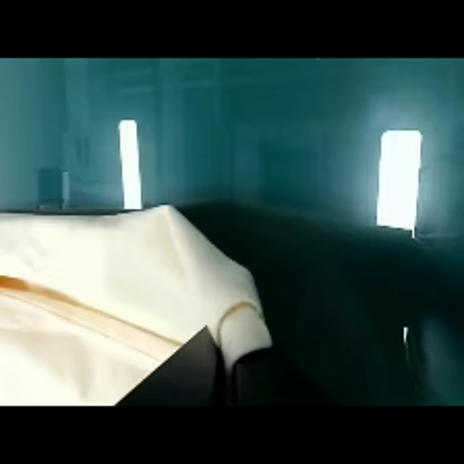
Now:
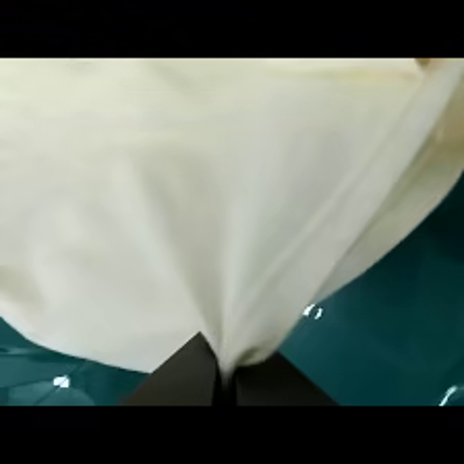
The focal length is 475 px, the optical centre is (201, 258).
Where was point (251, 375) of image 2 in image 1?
on the gripper
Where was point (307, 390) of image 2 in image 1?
on the gripper
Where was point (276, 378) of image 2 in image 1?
on the gripper
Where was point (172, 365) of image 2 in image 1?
on the gripper
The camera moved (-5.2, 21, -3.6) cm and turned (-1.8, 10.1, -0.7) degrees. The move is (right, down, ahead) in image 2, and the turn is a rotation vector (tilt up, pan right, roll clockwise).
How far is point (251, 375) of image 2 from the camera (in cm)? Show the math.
Match in image 1: it moves with the camera, so can't triangulate
Depth by eye ≈ 12.1 cm
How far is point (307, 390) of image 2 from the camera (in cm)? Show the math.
Match in image 1: it moves with the camera, so can't triangulate
Depth by eye ≈ 11.1 cm
